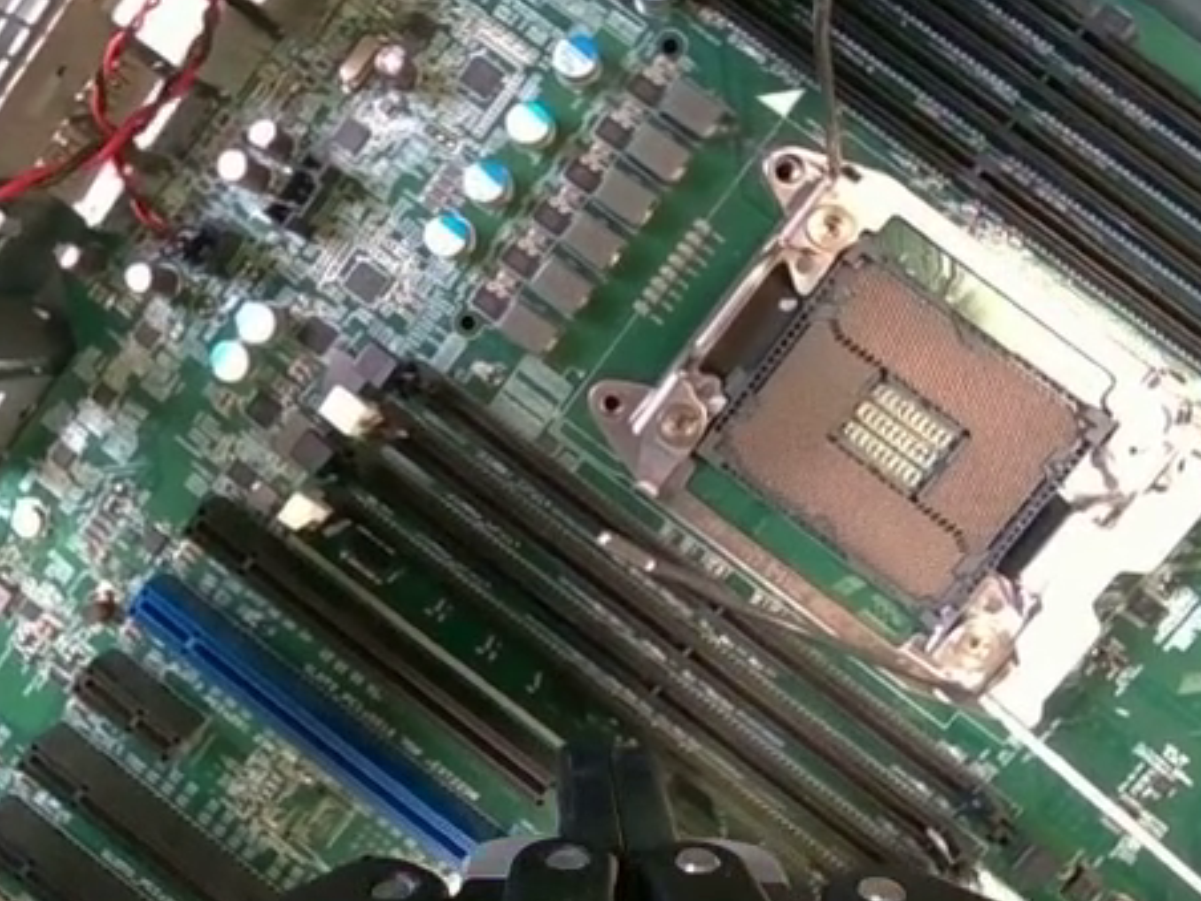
In reality, the chip socket seen at (886, 426) is 59 millimetres wide.
The camera sees the chip socket seen at (886, 426) at a depth of 201 millimetres.
